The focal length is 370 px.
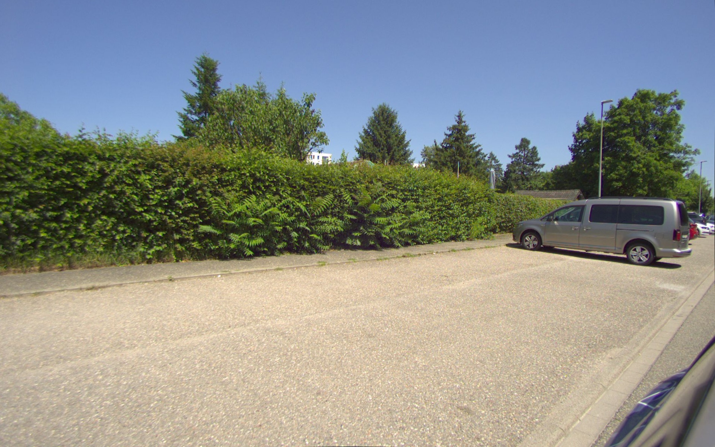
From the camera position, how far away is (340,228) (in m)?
10.1

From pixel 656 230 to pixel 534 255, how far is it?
310cm

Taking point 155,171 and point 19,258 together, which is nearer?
point 19,258

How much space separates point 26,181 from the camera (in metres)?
5.88

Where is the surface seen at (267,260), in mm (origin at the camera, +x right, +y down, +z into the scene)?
(-1827, 855, 7928)

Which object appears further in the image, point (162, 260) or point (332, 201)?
point (332, 201)

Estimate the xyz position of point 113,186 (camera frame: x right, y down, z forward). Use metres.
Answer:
(-4.36, -0.57, 6.72)

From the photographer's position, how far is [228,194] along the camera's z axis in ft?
26.2

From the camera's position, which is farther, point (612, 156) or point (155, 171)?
point (612, 156)

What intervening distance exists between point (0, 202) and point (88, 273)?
5.36 ft

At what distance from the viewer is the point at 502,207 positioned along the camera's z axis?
55.5 feet

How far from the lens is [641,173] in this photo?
1533 inches

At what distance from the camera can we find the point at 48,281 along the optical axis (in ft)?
17.9

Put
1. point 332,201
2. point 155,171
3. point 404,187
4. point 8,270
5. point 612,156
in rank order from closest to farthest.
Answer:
1. point 8,270
2. point 155,171
3. point 332,201
4. point 404,187
5. point 612,156

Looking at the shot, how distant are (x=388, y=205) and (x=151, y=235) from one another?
6345mm

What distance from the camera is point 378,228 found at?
10490mm

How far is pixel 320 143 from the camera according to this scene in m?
11.3

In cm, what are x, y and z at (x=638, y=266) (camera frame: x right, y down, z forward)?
(760, 120, 983)

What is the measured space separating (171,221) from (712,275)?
12.6 m

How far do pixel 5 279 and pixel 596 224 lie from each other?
1374 centimetres

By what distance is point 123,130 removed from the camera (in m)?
7.21

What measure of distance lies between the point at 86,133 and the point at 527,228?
41.5 ft

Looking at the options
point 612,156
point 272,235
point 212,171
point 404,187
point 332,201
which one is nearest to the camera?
point 212,171
